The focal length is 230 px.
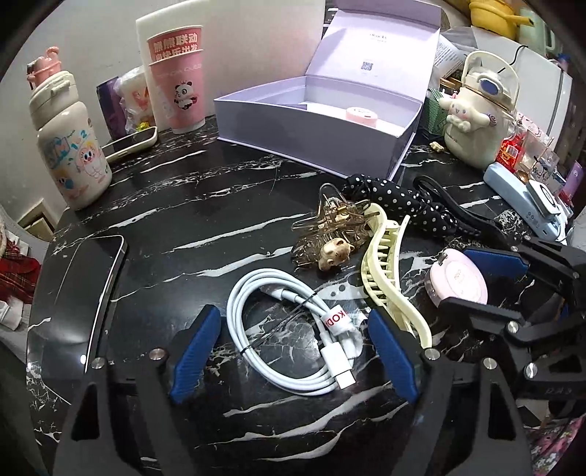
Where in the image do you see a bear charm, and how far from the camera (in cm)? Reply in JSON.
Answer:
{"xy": [334, 254], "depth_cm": 12.5}

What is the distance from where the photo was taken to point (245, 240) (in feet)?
0.515

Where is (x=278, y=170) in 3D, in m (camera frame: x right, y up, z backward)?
(-0.014, 0.077, -0.213)

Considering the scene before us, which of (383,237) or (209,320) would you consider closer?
(209,320)

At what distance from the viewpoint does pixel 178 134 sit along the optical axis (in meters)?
0.298

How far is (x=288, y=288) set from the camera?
126 mm

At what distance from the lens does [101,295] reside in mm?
115

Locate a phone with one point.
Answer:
(77,293)

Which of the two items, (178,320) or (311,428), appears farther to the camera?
(178,320)

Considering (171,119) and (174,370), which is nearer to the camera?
(174,370)

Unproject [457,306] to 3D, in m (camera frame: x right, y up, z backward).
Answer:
(0.090, -0.032, -0.094)

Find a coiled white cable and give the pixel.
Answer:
(293, 330)

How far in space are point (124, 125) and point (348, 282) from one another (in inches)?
19.28

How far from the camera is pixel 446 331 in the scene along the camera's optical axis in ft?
0.365

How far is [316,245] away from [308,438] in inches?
4.24

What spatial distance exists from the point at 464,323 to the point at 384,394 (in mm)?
59

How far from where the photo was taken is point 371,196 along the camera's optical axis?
0.161 meters

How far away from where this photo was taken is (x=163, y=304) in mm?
124

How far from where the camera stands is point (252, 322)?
0.120m

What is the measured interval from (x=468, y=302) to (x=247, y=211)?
0.166 metres
